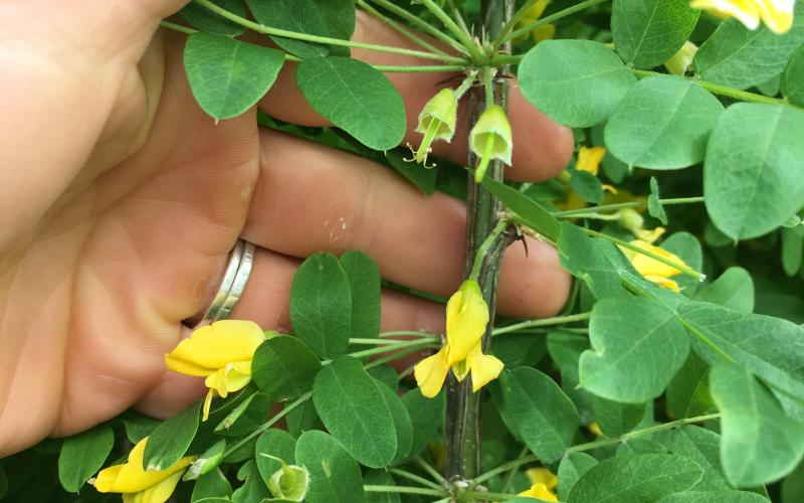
> please estimate depth for the yellow flower seen at column 460, row 345
Use millimetres. Roughly is fine. Answer in JSON.
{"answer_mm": 245}
> Work out how far the flower bud seen at column 436, row 123 is from the camera's viewpoint. Use millimetres. Roughly is fine. Answer in JSON.
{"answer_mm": 243}
> distance camera pixel column 52, row 399
Use millimetres. Roughly is fine. Answer in JSON.
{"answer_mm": 292}
> From this vantage point, how far off is pixel column 123, row 291, in millimetres? Roughly is fine. Answer in JSON.
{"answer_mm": 305}
